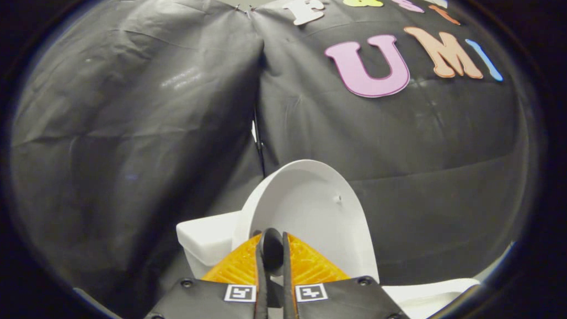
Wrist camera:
I want to know how far the surface at (193, 116) is from the camera. Measure in cm.
Answer:
Roughly 41.3 centimetres from the viewpoint.
How far does the camera sit from the surface at (202, 139), in cm?
Answer:
That's 43.0 centimetres.
Let me check the distance from the surface at (167, 46) to the surface at (391, 214). Measure in cm.
Answer:
Around 97.6 centimetres, point to point.
How far away does the surface at (334, 81) sit from the point where this was shot, in cm?
Answer:
The camera is 63.7 centimetres from the surface at (334, 81).
Determine whether the surface at (391, 214) is positioned farther from the camera than the surface at (167, 46). True or false?
Answer:
True.
What is the distance between the camera and the surface at (204, 192), in cm?
Answer:
That's 42.8 centimetres.
At what distance from the camera does the surface at (363, 179) appear, in cm?
Answer:
About 58.5 centimetres.
distance from the surface at (363, 179) to the surface at (204, 192), in cm?
Answer:
Around 50.6 centimetres.
